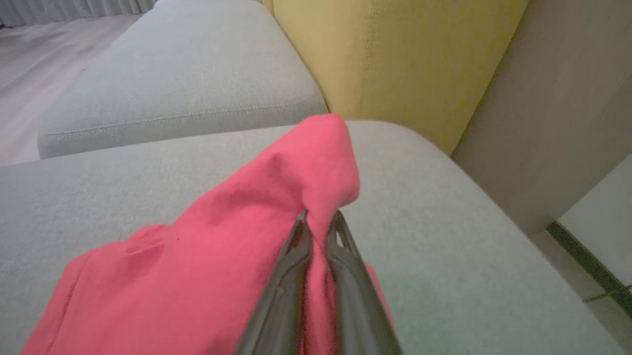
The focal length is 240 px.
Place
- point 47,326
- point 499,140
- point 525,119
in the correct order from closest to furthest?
point 47,326
point 525,119
point 499,140

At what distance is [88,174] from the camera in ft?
0.84

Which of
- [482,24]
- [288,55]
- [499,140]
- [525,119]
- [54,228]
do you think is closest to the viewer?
[54,228]

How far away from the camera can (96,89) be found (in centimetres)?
44.4

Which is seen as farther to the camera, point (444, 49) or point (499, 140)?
point (499, 140)

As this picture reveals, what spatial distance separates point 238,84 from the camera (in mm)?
472

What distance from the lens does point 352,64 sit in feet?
1.41

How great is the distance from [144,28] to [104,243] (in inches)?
34.19

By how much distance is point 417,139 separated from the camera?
0.36 m

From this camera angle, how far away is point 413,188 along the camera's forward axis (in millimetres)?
264

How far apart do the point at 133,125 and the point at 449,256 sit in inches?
20.00

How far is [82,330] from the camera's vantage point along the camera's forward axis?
133mm

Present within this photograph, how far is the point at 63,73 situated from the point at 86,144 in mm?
1682

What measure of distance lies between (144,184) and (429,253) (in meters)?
0.28

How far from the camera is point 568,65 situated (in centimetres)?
36.2

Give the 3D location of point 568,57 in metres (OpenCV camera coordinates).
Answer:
(0.398, -0.221, 0.360)

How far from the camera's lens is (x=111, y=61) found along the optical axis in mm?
534

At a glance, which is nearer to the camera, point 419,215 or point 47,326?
point 47,326

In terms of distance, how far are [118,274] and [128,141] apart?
364 millimetres

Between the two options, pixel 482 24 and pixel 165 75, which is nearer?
pixel 482 24

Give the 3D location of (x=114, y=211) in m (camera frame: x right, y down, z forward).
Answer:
(-0.182, 0.013, 0.215)

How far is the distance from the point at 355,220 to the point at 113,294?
0.18m

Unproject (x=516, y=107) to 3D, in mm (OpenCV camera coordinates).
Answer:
(384, -173, 454)
